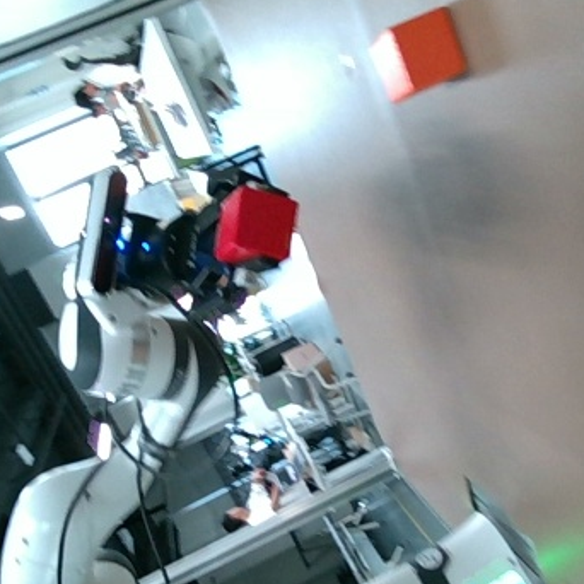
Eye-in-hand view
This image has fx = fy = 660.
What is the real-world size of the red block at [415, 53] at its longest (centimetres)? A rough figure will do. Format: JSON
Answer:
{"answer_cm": 7}
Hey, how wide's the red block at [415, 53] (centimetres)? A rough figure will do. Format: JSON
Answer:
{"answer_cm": 5}
